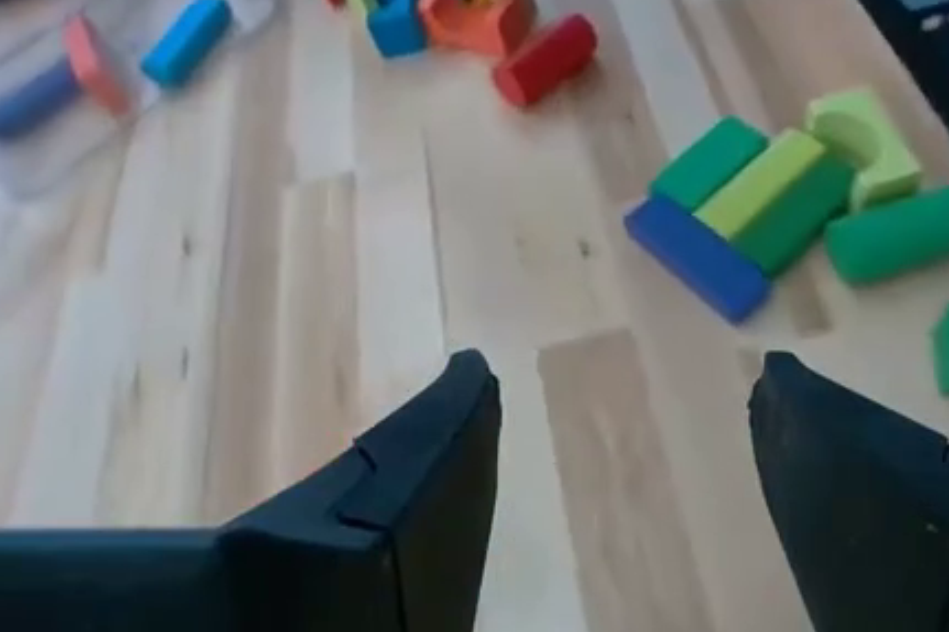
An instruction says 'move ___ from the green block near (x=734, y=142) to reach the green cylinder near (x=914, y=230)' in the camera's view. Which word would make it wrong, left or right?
left
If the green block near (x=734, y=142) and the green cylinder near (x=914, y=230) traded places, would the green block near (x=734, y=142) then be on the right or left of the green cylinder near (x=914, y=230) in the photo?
right
